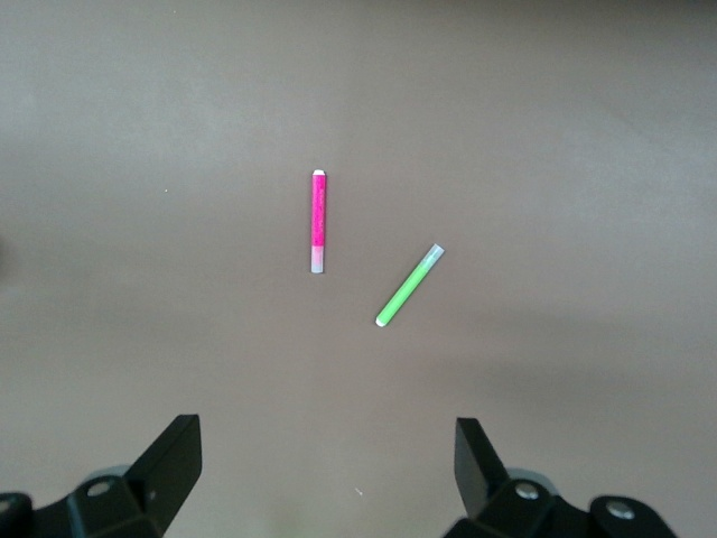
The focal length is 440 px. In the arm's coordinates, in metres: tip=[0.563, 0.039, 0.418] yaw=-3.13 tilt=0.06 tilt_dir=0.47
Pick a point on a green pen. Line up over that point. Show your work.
Green pen: at (429, 260)
Spot straight below the gripper: (366, 270)
Error right in the picture ≈ 0.082 m
Error up in the picture ≈ 0.014 m
Picture right, in the arm's axes = (cos(yaw), sin(yaw)) = (cos(-3.13), sin(-3.13)) = (-1.000, -0.012)
Picture up, in the arm's axes = (-sin(yaw), cos(yaw)) = (0.012, -1.000)
Move = error right * picture right + error up * picture up = 0.082 * (-1.000, -0.012) + 0.014 * (0.012, -1.000) = (-0.082, -0.015) m
Goal = tip + move = (0.563, 0.039) + (-0.082, -0.015) = (0.481, 0.024) m
Length of the move = sqrt((-0.082)^2 + (-0.015)^2) = 0.083 m
Already lined up (within 0.02 m)? 0.083 >= 0.02, so no
